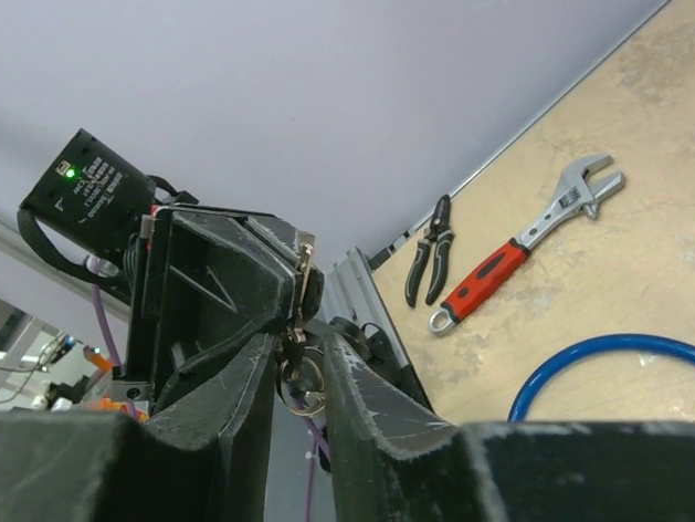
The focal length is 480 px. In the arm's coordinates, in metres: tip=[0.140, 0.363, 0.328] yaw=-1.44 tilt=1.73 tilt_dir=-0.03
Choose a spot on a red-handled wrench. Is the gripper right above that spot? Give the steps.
Red-handled wrench: pixel (511, 262)
Going straight down, the gripper lands at: (297, 347)
Error right in the picture ~ 0.032 m
Error up in the picture ~ 0.306 m
Picture right, in the arm's axes = (cos(yaw), sin(yaw)) = (cos(-1.44), sin(-1.44)) = (0.130, -0.991)
Picture up, in the arm's axes = (-sin(yaw), cos(yaw)) = (0.991, 0.130)
Move = error right * picture right + error up * picture up = 0.032 * (0.130, -0.991) + 0.306 * (0.991, 0.130) = (0.307, 0.008) m
New position = tip + move = (0.140, 0.363) + (0.307, 0.008) = (0.447, 0.371) m
Length of the move = sqrt(0.307**2 + 0.008**2) = 0.307 m
Lined up (within 0.02 m)? 0.307 >= 0.02, so no
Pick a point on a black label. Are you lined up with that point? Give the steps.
Black label: pixel (91, 183)
Going straight down, the gripper lands at: (297, 347)
Error right in the picture ~ -0.075 m
Error up in the picture ~ 0.122 m
Picture right, in the arm's axes = (cos(yaw), sin(yaw)) = (cos(-1.44), sin(-1.44)) = (0.130, -0.991)
Picture up, in the arm's axes = (-sin(yaw), cos(yaw)) = (0.991, 0.130)
Move = error right * picture right + error up * picture up = -0.075 * (0.130, -0.991) + 0.122 * (0.991, 0.130) = (0.111, 0.090) m
New position = tip + move = (0.140, 0.363) + (0.111, 0.090) = (0.251, 0.453) m
Length of the move = sqrt(0.111**2 + 0.090**2) = 0.143 m
Lined up (within 0.02 m)? 0.143 >= 0.02, so no
